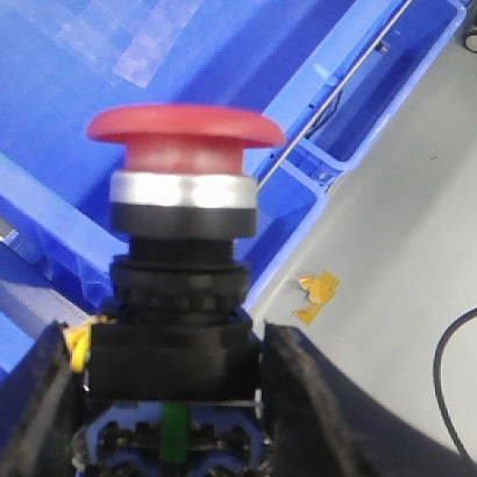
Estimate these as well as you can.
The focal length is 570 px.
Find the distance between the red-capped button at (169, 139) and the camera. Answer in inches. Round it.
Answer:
4 in.
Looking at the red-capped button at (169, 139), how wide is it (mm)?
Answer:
13 mm.
